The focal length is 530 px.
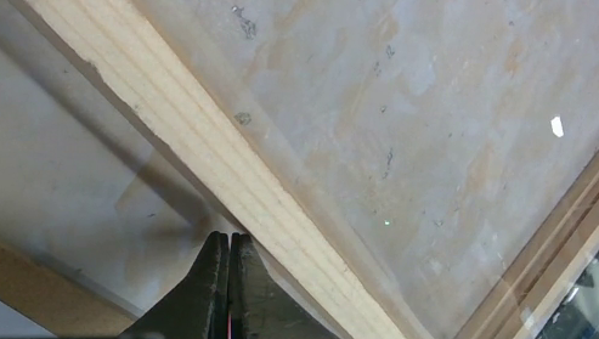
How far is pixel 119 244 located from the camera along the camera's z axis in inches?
5.15

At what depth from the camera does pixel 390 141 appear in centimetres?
18.9

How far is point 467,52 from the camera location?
0.654 feet

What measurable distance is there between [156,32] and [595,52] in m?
0.229

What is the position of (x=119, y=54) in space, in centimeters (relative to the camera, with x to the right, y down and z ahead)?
(-3.8, -2.4, 10.6)

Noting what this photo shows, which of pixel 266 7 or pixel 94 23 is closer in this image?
pixel 94 23

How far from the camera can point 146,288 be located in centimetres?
14.1

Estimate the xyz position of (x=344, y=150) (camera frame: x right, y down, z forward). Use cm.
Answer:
(1.4, -0.6, 17.5)

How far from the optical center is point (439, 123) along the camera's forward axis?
0.667 ft

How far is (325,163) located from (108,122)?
2.95 inches

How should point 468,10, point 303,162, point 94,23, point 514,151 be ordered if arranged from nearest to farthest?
point 94,23 → point 303,162 → point 468,10 → point 514,151

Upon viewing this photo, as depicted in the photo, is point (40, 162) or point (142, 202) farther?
point (142, 202)

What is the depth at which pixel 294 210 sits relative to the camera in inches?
6.13

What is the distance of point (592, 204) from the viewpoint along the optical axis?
0.318 metres

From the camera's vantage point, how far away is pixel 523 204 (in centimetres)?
27.3

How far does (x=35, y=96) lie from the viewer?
4.12 inches

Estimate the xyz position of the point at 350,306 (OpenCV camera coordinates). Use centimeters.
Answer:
(1.7, 4.8, 18.5)

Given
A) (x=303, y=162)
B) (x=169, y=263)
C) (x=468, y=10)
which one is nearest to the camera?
(x=169, y=263)

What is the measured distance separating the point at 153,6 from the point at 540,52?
0.576 feet

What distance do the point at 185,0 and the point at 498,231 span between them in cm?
20.2

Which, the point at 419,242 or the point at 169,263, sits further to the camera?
the point at 419,242

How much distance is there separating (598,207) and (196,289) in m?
0.293

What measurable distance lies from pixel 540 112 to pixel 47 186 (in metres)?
0.215
